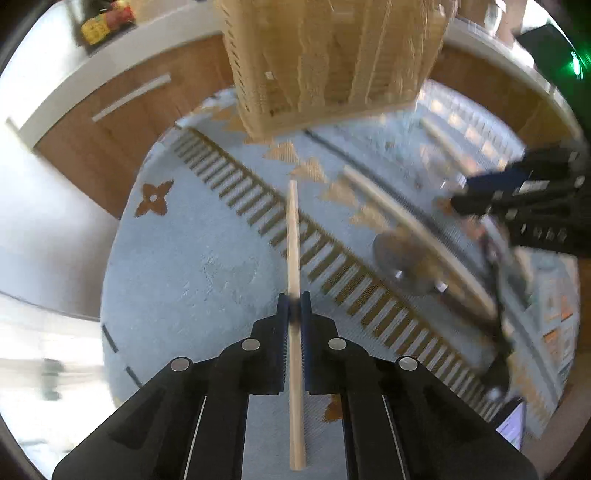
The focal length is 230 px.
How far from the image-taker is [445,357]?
0.375 feet

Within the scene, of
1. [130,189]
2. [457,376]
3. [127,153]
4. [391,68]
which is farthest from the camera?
[130,189]

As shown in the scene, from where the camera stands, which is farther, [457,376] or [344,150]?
[344,150]

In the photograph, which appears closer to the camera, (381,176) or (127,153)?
(381,176)

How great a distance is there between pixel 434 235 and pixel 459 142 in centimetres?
12.8

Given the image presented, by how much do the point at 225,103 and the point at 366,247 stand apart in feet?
0.639

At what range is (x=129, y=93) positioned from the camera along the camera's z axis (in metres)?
0.198

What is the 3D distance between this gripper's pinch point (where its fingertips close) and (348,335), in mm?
37

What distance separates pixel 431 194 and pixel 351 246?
0.084 meters

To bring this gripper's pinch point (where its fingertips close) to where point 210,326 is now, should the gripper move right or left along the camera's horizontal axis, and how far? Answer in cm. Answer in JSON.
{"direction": "left", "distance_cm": 5.2}

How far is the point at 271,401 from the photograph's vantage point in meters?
0.111

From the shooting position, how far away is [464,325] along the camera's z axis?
0.120 m

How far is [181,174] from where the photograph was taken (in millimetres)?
162

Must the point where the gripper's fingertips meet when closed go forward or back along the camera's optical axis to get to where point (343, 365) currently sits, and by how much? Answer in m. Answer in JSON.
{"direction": "back", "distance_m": 0.066}

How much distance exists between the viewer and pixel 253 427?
0.344ft

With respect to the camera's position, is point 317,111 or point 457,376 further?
point 317,111

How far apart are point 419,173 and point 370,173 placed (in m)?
0.045

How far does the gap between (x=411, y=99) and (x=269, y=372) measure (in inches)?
9.93

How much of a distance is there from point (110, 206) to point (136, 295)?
0.421 meters

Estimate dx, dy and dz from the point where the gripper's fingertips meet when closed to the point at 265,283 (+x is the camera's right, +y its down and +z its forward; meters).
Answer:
(-0.018, -0.012, 0.004)

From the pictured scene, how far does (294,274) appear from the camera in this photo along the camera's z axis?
133mm

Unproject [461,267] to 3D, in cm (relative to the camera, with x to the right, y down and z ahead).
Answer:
(12.2, 1.6, 13.4)

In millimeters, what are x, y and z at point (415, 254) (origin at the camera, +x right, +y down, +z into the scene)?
(81, 6, 138)

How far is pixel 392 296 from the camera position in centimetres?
13.0

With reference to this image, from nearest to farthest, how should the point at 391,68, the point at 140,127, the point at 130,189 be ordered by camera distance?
the point at 391,68, the point at 140,127, the point at 130,189

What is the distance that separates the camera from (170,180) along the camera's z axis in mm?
161

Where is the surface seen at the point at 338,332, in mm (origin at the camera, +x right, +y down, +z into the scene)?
(25, 51, 124)
